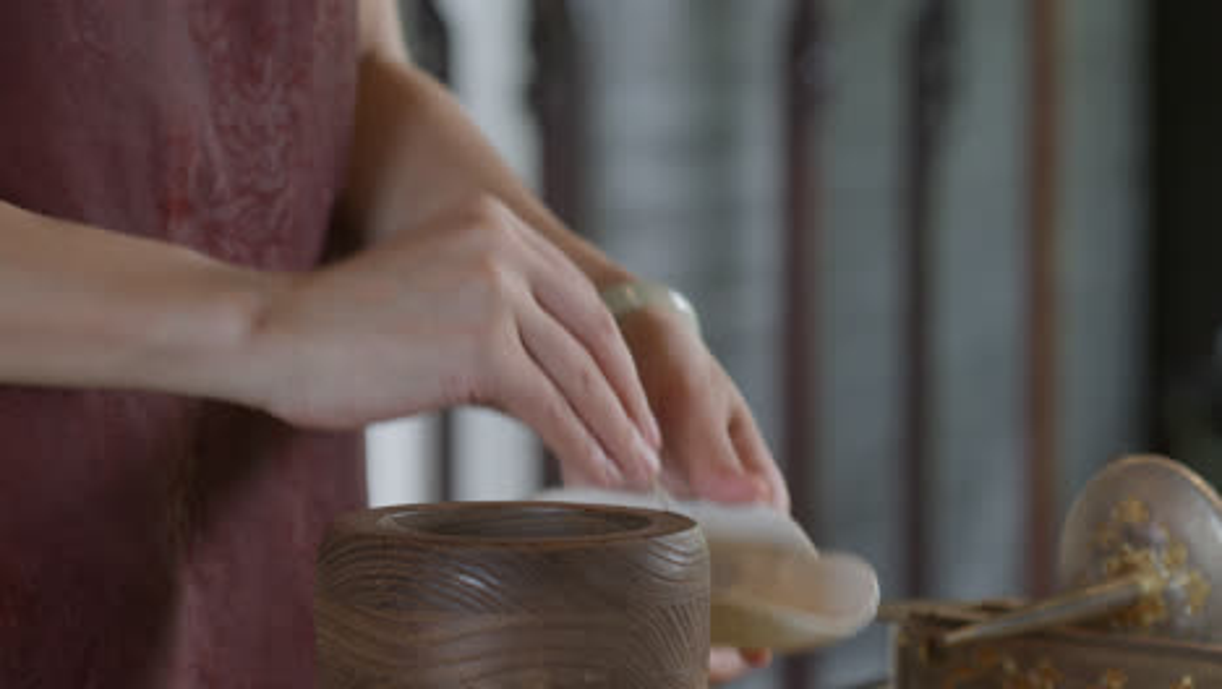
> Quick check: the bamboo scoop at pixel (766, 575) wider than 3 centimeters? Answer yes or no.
Yes
